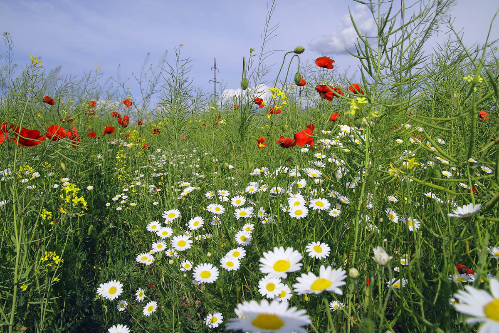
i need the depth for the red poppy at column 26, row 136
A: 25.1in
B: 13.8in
A
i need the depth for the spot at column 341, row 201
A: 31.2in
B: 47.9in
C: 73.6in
A
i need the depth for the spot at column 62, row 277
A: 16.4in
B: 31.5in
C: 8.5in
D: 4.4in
B
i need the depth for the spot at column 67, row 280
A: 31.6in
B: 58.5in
A
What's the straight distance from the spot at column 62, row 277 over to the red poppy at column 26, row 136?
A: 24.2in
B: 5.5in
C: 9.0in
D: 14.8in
D
